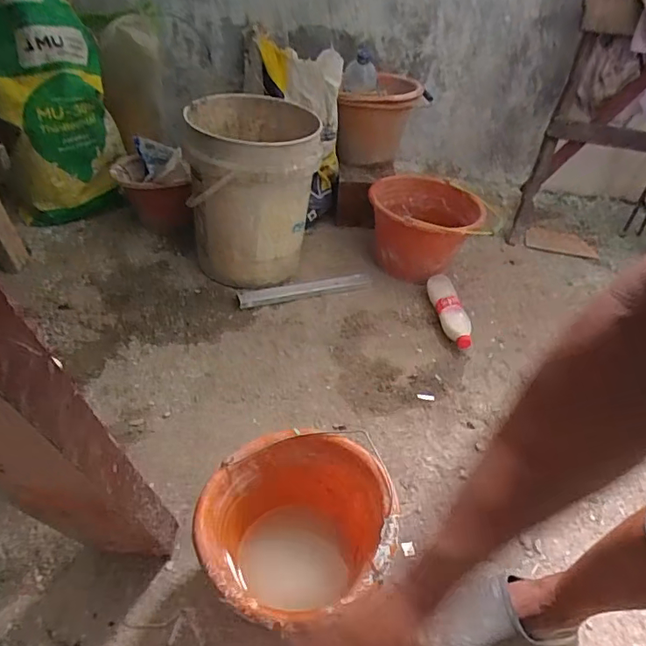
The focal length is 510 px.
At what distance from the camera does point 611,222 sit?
1.802 metres

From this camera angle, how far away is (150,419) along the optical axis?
3.118 ft

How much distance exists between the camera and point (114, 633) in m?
0.678

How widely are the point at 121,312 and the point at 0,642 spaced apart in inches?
26.19

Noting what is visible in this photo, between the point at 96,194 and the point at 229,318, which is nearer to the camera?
the point at 229,318

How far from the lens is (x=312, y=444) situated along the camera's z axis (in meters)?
0.747

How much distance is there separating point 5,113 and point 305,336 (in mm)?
907

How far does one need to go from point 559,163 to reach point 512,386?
819 millimetres

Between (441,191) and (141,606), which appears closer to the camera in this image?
(141,606)

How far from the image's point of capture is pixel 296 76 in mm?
1196

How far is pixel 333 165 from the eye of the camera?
1.499 meters

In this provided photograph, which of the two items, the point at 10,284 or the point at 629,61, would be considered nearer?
the point at 10,284

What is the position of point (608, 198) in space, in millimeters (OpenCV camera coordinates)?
(1128, -492, 2015)

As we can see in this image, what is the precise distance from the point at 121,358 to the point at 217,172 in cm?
43.3

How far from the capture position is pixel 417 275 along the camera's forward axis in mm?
1387

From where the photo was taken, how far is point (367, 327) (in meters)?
1.219

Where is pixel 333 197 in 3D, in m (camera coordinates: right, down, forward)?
(0.031, -0.384, 1.561)

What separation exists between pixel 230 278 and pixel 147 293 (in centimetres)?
20.2

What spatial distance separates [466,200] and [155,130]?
0.894 metres

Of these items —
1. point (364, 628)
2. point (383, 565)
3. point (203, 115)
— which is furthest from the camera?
point (203, 115)

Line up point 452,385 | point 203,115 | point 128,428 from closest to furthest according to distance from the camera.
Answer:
point 128,428 → point 452,385 → point 203,115

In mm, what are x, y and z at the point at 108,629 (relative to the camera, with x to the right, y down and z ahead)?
(-286, 410, 682)

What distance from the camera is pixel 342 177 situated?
5.127 feet
